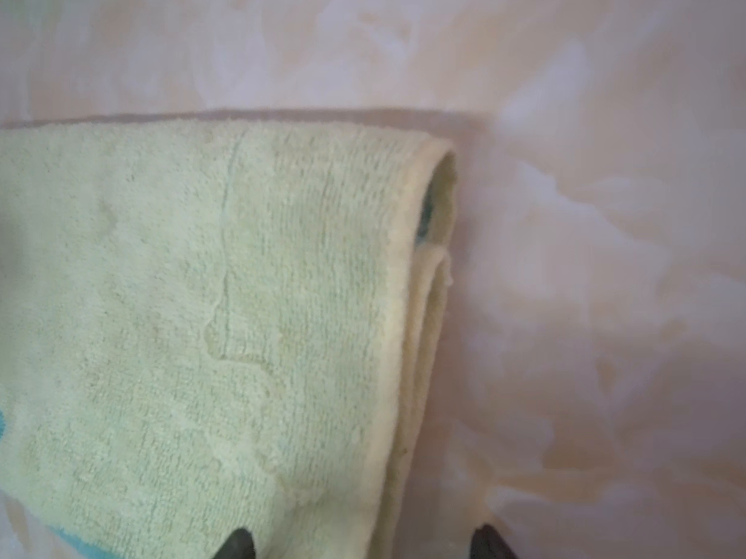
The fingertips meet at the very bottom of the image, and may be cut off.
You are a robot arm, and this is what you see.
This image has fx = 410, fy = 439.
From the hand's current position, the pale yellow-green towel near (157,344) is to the left.
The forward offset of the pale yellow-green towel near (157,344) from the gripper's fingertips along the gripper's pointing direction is 4.8 cm.
